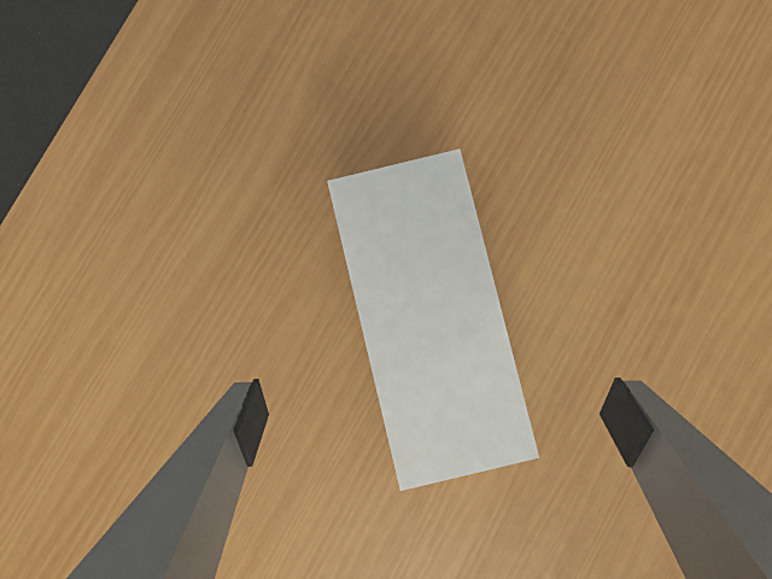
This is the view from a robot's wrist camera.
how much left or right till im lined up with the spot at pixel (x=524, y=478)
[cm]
right by 5.0 centimetres

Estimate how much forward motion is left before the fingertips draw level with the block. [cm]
4.4 centimetres

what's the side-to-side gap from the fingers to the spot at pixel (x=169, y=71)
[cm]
left by 12.3 centimetres

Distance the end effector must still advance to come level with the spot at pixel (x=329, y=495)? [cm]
2.3 centimetres

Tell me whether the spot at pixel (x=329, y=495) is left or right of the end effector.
left

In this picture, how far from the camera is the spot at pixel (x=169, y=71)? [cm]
19.2 centimetres

